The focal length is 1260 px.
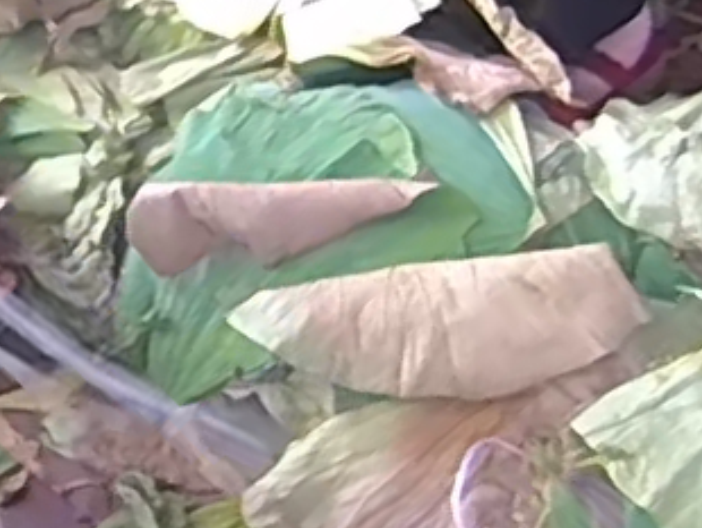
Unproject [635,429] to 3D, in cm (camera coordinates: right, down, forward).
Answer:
(21.8, 12.7, 98.5)

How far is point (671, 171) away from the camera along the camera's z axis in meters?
1.123

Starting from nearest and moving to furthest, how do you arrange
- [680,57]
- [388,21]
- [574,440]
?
[574,440]
[388,21]
[680,57]

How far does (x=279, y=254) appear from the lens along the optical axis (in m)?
1.106

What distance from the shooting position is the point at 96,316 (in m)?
1.156

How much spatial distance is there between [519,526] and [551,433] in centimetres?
8.7

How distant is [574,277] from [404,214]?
0.159m

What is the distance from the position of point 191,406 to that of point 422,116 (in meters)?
0.345

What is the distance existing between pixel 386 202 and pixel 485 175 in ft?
0.328

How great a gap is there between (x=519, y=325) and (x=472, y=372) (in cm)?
5.6

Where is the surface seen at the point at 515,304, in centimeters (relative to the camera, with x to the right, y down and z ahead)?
(13.2, 3.3, 103.4)

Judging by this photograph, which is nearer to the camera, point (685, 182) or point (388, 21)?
point (685, 182)

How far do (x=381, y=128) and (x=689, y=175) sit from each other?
0.275 meters

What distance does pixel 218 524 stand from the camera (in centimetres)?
101.0

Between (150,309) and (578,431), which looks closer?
(578,431)

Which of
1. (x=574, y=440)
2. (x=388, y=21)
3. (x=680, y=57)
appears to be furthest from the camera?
(x=680, y=57)

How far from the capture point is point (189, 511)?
1.020 m

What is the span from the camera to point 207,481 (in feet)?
3.423

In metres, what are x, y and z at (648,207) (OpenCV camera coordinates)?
(0.256, -0.048, 1.115)

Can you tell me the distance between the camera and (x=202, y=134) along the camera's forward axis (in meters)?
1.213

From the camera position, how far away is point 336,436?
100.6 centimetres

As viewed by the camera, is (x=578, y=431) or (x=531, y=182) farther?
(x=531, y=182)

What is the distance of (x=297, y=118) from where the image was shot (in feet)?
3.847
